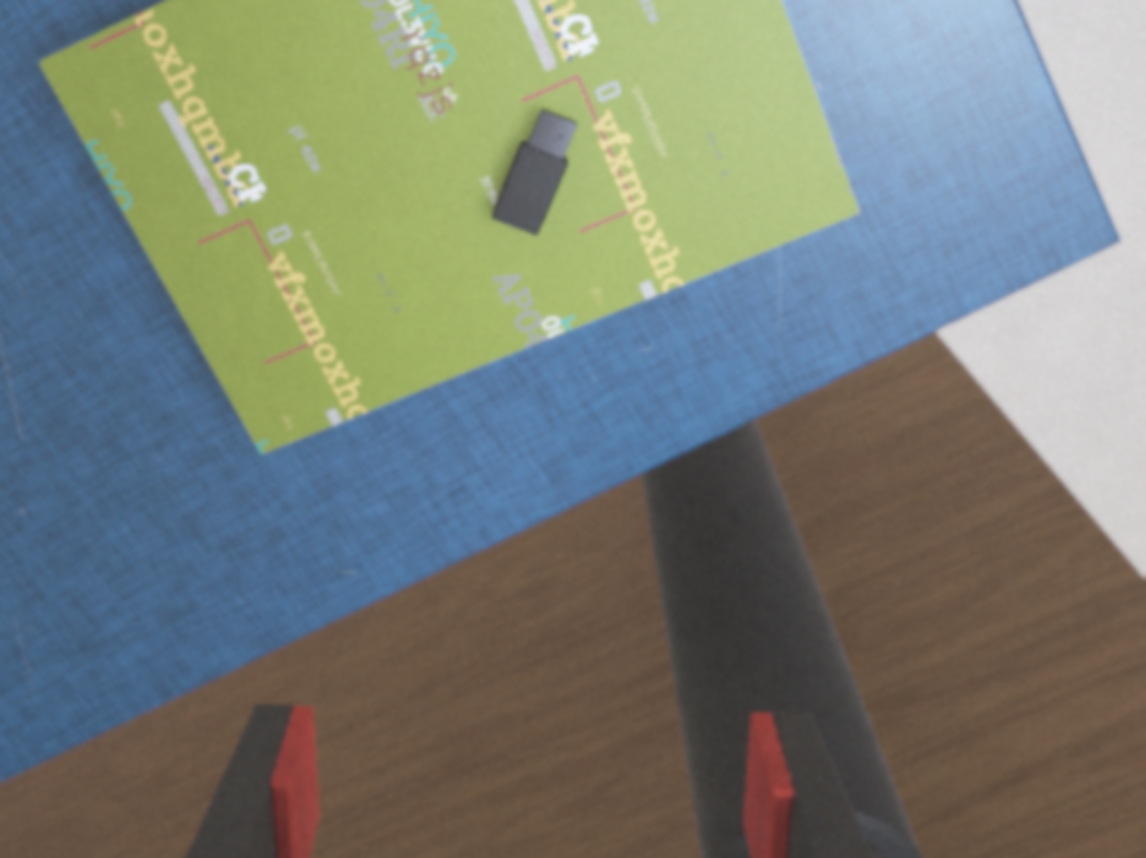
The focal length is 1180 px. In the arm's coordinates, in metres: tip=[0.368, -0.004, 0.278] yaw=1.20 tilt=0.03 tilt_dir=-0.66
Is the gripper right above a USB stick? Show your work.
USB stick: pixel (535, 173)
Going straight down, the gripper lands at: (541, 227)
Offset right in the image ≈ -0.002 m
Offset up in the image ≈ 0.020 m
Image right, in the arm's axes = (cos(yaw), sin(yaw)) = (cos(1.20), sin(1.20)) = (0.362, 0.932)
Image up, in the arm's axes = (-sin(yaw), cos(yaw)) = (-0.932, 0.362)
Move = offset right × image right + offset up × image up = -0.002 × (0.362, 0.932) + 0.020 × (-0.932, 0.362) = (-0.019, 0.005) m
Goal = tip + move = (0.368, -0.004) + (-0.019, 0.005) = (0.349, 0.001) m
Length of the move = √((-0.019)² + 0.005²) = 0.01965 m
Lined up (within 0.02 m)? 0.01965 < 0.02, so yes
